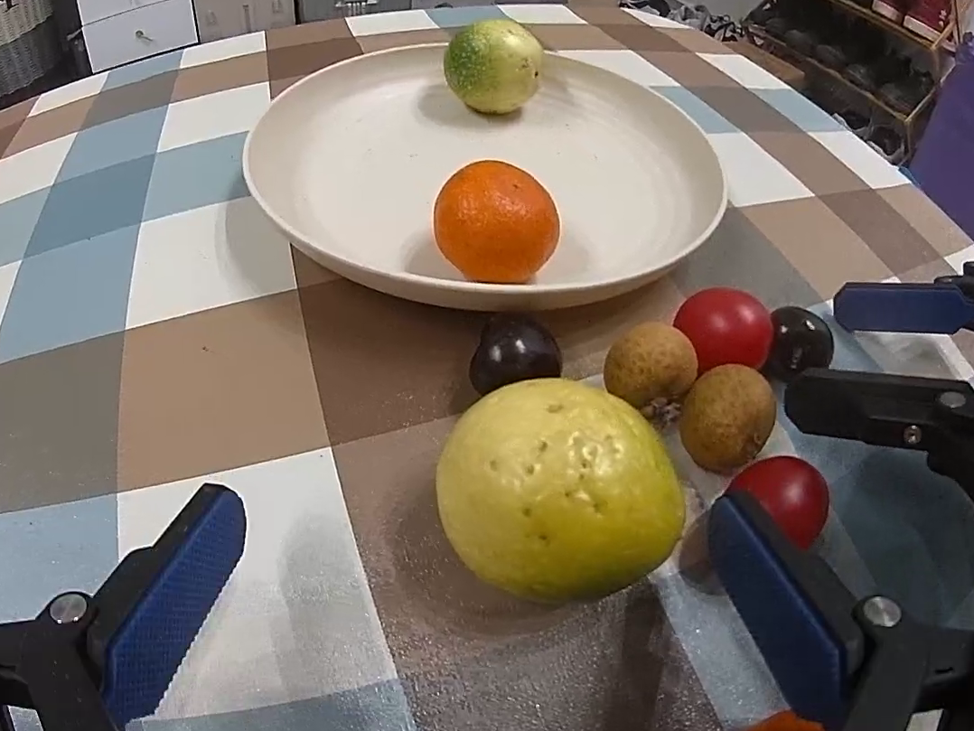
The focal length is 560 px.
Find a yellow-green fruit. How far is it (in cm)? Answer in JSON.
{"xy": [558, 491], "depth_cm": 9.4}
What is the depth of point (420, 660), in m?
0.110
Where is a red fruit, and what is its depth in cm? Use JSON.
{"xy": [789, 487], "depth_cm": 11.3}
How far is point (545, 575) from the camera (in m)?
0.096
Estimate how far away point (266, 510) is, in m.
0.133
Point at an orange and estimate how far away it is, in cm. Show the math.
Location: (498, 226)
Opposite edges: (449, 178), (540, 268)
Size in pixels = √((540 − 449)² + (268 − 178)²) = 128 px
Actual size ≈ 4.0 cm
Depth = focal length × actual size ÷ size in pixels = 560 × 4.0 ÷ 128 = 17.5 cm
